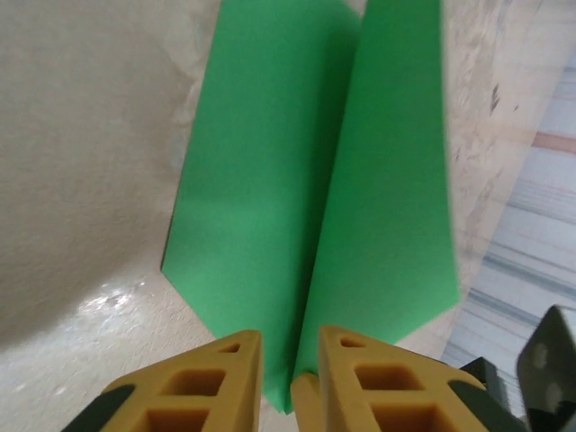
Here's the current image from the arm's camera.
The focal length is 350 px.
Input: What's nearer the camera in this picture, the green sheet at (261, 180) or the table at (80, 180)?
Output: table
Input: Of the two, the point at (346, 352) and the point at (435, 354), which one is farther back?
Output: point at (435, 354)
Input: In the actual world, the point at (346, 352) is how far from the table at (80, 180) (m)? Roughly is fine. Just the number.
Output: 0.07
Input: is the point at (329, 241) further away than 0.07 meters from cam
Output: Yes.
Input: Of the point at (518, 66) and the point at (74, 142), which sits deeper in the scene?
Output: point at (518, 66)
Input: Report the point-to-point distance between the point at (74, 142) and the green sheet at (261, 180). Give it in m. Roughly is fine. Just the number.
Output: 0.06
Input: Please determine how far apart the point at (189, 272) and the point at (518, 66) are. Give it in m. Roughly is fine. Just the number.
Output: 0.37
